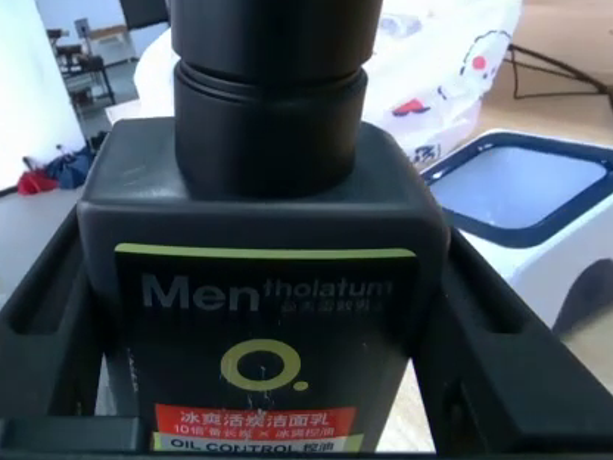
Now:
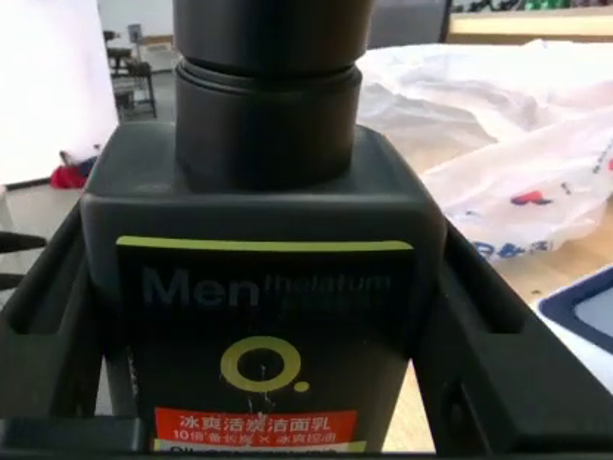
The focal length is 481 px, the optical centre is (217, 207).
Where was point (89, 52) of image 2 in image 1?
[35, 53]
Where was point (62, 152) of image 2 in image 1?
[25, 158]
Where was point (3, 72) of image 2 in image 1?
out of view
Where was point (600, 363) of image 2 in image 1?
hidden
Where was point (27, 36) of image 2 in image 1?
out of view
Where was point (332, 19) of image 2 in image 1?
on the gripper
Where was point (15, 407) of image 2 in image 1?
on the gripper
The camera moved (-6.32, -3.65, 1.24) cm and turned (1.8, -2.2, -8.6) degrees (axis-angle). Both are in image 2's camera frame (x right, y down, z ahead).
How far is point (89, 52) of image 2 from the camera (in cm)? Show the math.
Match in image 1: (35, 53)
Lens distortion: small
With the camera's turn undone = (35, 53) rotated by (-1.8, 2.2, 8.6) degrees = (81, 48)
Disparity in x = 81 - 89 = -8 px, too small to triangulate
Depth ≈ 339.1 cm
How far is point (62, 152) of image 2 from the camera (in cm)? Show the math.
Match in image 1: (25, 158)
Lens distortion: small
With the camera's turn undone = (25, 158) rotated by (-1.8, 2.2, 8.6) degrees = (55, 147)
Disparity in x = 55 - 62 = -7 px, too small to triangulate
Depth ≈ 350.5 cm
